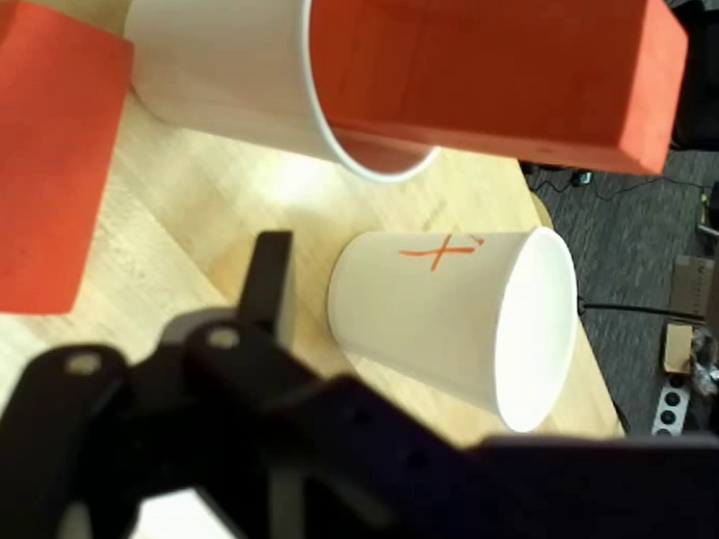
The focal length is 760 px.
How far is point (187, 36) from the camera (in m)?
0.225
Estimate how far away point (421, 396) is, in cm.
40.8
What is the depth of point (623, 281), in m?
4.579
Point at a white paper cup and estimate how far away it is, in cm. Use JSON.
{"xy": [450, 303], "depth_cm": 30.0}
